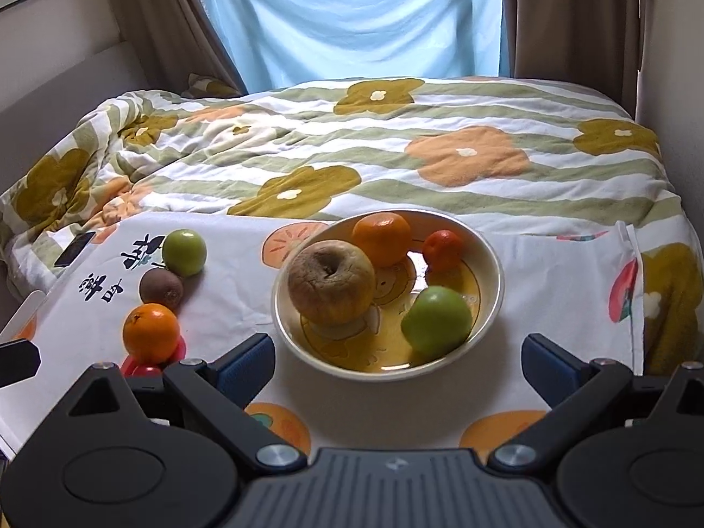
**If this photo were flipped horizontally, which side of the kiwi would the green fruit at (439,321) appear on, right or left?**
left

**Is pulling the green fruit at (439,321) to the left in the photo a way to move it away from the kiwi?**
no

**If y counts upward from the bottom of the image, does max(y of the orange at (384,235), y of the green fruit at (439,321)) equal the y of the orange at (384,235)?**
yes

